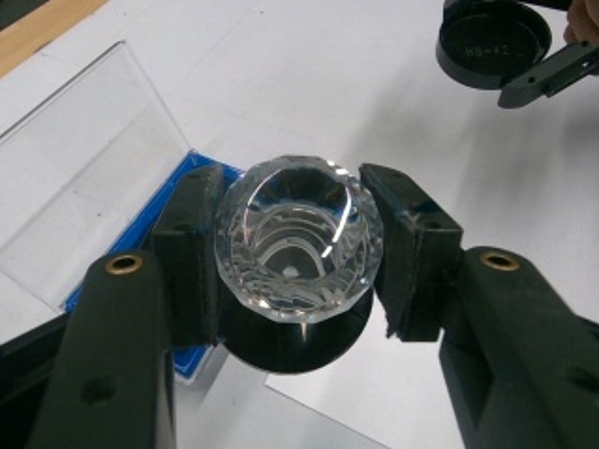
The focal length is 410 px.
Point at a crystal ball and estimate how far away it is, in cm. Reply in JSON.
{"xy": [299, 230], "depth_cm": 9.9}
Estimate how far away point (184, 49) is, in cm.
38.8
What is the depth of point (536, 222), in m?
0.270
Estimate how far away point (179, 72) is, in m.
0.368
